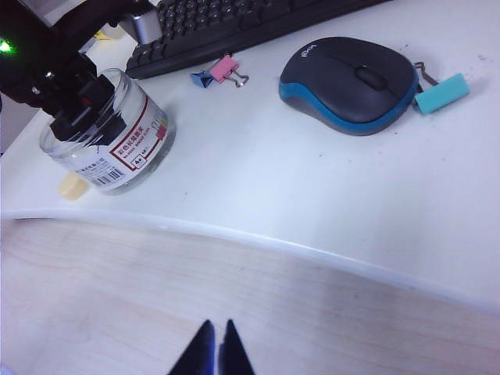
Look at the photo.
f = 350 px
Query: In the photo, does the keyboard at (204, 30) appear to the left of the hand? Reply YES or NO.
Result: YES
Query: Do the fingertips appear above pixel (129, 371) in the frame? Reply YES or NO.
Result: YES
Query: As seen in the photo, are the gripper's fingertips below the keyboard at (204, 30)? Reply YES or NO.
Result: YES
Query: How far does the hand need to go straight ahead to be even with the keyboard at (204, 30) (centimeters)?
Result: approximately 35.7 cm
